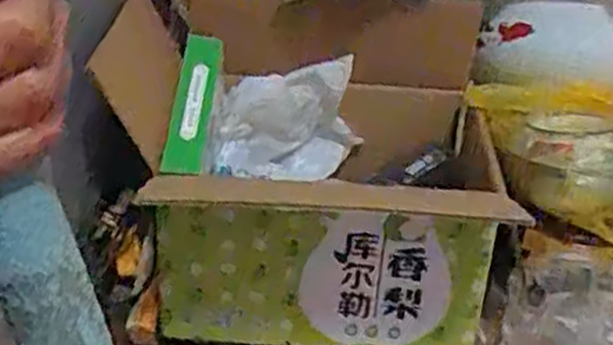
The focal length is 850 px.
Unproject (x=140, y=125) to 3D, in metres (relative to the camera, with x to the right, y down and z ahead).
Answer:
(-0.142, -0.040, 0.723)

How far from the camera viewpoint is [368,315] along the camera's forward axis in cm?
81.0

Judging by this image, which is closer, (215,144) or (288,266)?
(288,266)

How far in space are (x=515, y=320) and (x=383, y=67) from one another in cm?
29.0

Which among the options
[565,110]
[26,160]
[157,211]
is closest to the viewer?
[26,160]

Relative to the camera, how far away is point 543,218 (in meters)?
0.815

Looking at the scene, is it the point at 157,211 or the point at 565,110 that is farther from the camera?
the point at 565,110

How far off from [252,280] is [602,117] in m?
0.377

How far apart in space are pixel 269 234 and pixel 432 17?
28.2cm

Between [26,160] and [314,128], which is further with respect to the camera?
[314,128]

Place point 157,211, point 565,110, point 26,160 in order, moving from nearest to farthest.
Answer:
point 26,160
point 157,211
point 565,110

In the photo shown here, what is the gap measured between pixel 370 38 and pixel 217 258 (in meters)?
0.266

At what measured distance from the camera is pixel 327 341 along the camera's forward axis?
827 mm

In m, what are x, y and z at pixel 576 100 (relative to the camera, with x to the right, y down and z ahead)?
(0.279, -0.075, 0.877)

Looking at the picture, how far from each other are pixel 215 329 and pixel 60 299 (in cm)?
54.4

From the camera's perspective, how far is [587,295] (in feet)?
2.728

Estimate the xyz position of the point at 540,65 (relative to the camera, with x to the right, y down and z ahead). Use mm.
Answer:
(252, -115, 914)

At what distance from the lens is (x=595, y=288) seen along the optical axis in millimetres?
826

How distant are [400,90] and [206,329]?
1.046ft

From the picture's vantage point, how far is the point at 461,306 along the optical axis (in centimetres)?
79.9

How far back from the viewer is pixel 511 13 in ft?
2.898

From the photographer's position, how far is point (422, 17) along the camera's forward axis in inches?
33.41

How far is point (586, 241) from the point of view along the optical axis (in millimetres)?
813
